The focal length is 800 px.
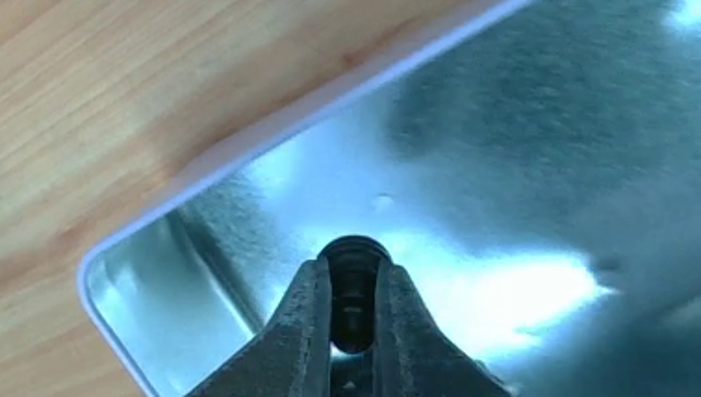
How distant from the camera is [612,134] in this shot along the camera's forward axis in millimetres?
176

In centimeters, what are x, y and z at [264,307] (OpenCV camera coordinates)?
(-2.2, 2.8, 21.0)

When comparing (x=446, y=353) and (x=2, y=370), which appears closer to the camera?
(x=446, y=353)

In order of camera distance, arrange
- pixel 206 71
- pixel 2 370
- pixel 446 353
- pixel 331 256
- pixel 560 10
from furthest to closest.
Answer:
1. pixel 2 370
2. pixel 206 71
3. pixel 560 10
4. pixel 331 256
5. pixel 446 353

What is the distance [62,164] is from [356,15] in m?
0.088

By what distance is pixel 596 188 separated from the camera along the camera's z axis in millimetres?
181

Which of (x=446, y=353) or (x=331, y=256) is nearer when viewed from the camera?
(x=446, y=353)

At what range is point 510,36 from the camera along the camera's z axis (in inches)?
6.79

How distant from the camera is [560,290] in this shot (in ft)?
0.632

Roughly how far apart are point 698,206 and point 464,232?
0.174 ft

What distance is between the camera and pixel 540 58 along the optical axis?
0.568 feet

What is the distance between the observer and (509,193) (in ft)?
0.610

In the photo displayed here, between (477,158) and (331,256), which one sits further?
(477,158)

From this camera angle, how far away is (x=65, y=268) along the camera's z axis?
22.0 centimetres

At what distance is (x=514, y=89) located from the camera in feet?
0.580

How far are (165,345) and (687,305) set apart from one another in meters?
0.131

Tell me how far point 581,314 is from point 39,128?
0.143 m

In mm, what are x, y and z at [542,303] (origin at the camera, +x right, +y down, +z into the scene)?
(47, 26, 195)

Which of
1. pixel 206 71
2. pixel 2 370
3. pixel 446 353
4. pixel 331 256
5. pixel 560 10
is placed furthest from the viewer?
pixel 2 370

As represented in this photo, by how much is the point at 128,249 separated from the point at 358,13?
0.085 meters

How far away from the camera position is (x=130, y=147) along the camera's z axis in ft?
0.663

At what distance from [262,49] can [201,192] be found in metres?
0.037

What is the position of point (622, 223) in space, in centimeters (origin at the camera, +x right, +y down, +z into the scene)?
(6.2, 0.6, 18.3)
